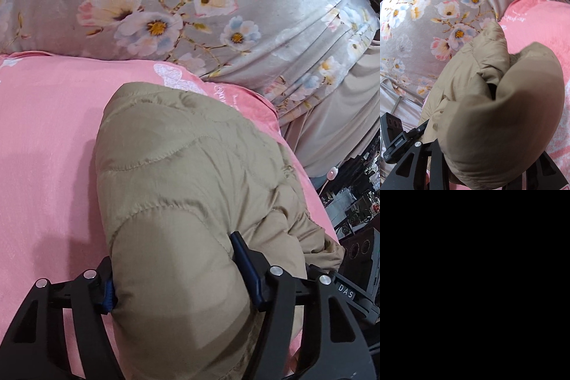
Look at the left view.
Question: For this image, is the surface at <200, 61> less than 1 meter away from the camera? Yes or no?
Answer: yes

Question: From where the camera sits, does the surface at <224, 176> lie nearer than the tan quilted puffer jacket seen at <181, 181>? Yes or no?
Answer: no

Question: I'd like the distance from the camera to the surface at <176, 246>. Use meters. Leave out the unit.
Answer: 0.077

Question: If you stretched a string from the tan quilted puffer jacket seen at <181, 181> straight to the surface at <224, 176>, how long would it be in meters? Leave out the unit.
Answer: 0.037

Question: How much farther from the viewer is the surface at <274, 108> than the surface at <232, 50> in meters? Leave out the unit.
Answer: 0.224

Question: Give me the depth of the surface at <202, 266>. Use meters. Leave out the unit.
Answer: 0.075

